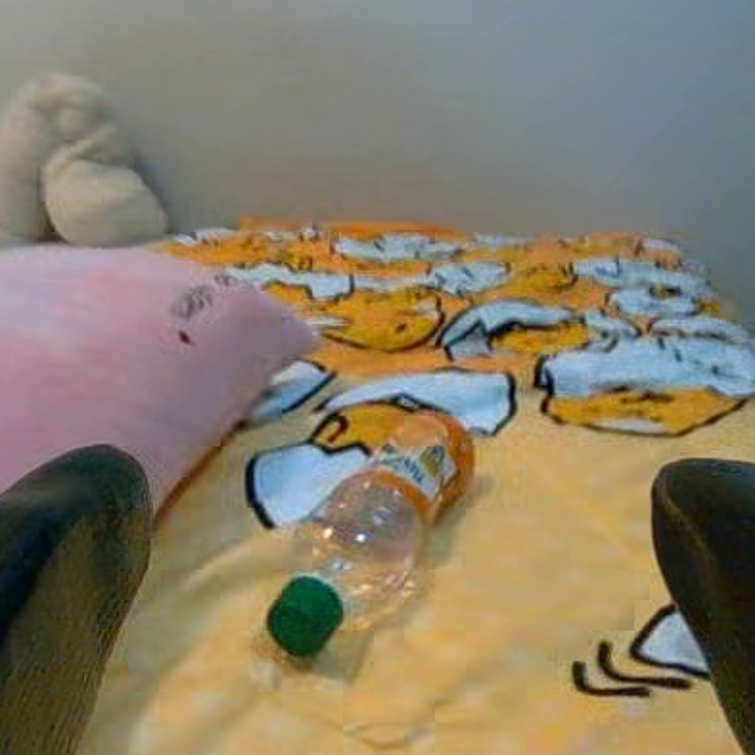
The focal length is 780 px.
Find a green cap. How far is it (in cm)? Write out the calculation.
Position in the image: (301, 617)
Endpoints: (282, 649), (327, 582)
Apparent span = √((327 − 282)² + (649 − 582)²) = 81 px
Actual span ≈ 3.4 cm
Distance = focal length × actual span ÷ apparent span = 780 × 3.4 ÷ 81 = 32.7 cm
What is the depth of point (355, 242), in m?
1.335
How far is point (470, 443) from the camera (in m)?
0.481
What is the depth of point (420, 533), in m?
0.412
